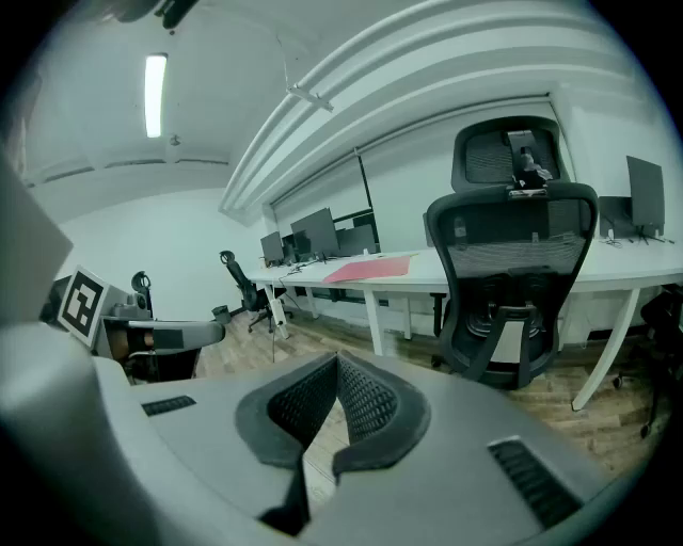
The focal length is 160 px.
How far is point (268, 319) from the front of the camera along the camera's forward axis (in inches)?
84.58

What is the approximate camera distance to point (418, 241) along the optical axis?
1301mm

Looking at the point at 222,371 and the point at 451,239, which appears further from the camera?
the point at 222,371

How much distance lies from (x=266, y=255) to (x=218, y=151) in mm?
2623

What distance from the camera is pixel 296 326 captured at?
1.954 m

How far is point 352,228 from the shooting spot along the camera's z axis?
137.2 cm

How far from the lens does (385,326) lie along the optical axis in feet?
4.978

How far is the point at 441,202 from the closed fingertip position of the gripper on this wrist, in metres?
0.452

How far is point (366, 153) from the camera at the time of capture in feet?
4.392

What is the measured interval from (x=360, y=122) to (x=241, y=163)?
1317 millimetres

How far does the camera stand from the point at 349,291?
2162mm

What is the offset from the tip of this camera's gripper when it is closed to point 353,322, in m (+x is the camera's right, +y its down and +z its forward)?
(0.162, 0.533, 1.654)

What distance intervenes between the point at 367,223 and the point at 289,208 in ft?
4.415

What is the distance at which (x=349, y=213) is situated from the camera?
5.486 feet

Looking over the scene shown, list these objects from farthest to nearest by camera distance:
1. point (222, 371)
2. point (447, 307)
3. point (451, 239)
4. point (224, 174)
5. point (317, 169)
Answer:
point (224, 174)
point (317, 169)
point (222, 371)
point (447, 307)
point (451, 239)

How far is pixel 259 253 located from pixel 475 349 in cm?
351.3

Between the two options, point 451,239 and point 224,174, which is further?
point 224,174

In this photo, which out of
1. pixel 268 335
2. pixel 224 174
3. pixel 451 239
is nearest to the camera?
pixel 451 239

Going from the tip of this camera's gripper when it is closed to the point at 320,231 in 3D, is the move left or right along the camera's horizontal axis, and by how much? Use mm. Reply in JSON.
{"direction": "left", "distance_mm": 163}

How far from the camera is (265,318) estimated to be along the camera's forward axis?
2.397m

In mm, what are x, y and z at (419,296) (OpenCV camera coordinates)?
(746, 248, 1408)

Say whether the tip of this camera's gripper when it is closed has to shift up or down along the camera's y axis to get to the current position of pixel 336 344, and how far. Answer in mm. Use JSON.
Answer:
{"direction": "down", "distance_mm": 657}

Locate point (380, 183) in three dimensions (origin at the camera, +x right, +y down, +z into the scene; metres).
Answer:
(0.372, -0.796, 1.360)

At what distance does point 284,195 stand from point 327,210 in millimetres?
1376

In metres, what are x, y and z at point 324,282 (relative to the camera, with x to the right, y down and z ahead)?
(-0.079, 0.062, 0.849)

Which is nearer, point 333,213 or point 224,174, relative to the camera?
point 333,213

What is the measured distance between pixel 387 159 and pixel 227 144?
3.209 meters
